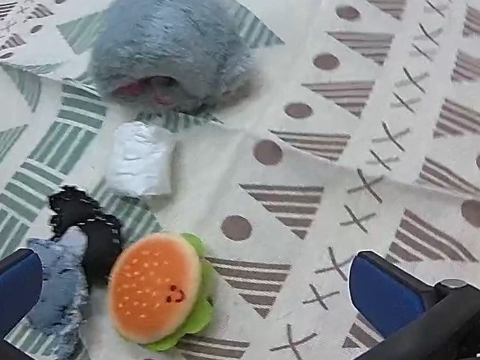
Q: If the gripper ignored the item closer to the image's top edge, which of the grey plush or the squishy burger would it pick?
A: the squishy burger
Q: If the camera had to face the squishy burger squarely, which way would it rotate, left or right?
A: left
